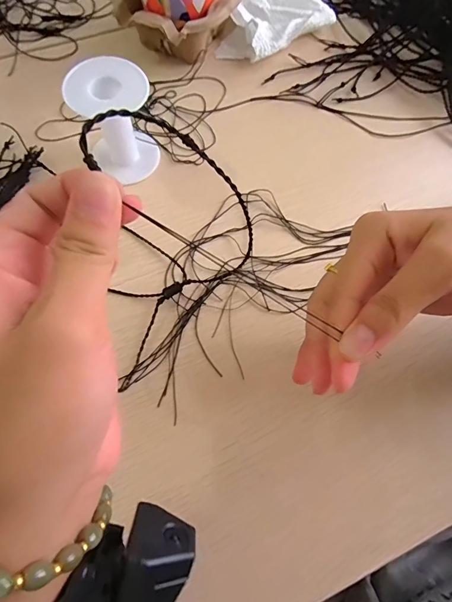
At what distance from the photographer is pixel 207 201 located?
303 mm

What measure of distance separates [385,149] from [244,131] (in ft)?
0.419

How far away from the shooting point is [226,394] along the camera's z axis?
0.808ft

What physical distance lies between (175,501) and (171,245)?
0.175 metres

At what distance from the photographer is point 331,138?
0.333m

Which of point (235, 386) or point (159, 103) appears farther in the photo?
point (159, 103)

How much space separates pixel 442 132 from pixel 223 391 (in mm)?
309

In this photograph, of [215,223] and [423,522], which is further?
[215,223]

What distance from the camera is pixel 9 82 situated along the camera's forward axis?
1.129ft

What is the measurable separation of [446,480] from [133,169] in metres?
0.319

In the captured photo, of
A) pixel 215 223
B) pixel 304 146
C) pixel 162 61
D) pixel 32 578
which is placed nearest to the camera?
pixel 32 578

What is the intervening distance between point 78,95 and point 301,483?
0.962 ft

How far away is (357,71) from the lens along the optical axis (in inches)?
14.40

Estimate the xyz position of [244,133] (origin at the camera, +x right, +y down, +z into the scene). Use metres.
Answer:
(0.017, -0.151, 0.332)

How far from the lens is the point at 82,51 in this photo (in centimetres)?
36.4

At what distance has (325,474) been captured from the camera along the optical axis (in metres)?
0.231

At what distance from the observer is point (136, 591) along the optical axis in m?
0.145

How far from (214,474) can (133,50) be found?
1.291ft

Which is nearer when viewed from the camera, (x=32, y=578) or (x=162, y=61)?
(x=32, y=578)

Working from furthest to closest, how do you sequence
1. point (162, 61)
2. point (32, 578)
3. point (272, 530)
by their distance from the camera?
point (162, 61) → point (272, 530) → point (32, 578)

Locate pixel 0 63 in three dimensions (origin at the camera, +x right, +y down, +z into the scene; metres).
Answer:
(-0.215, -0.227, 0.353)

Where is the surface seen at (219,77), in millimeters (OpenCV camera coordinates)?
(-6, -215, 356)

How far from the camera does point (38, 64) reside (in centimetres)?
35.5
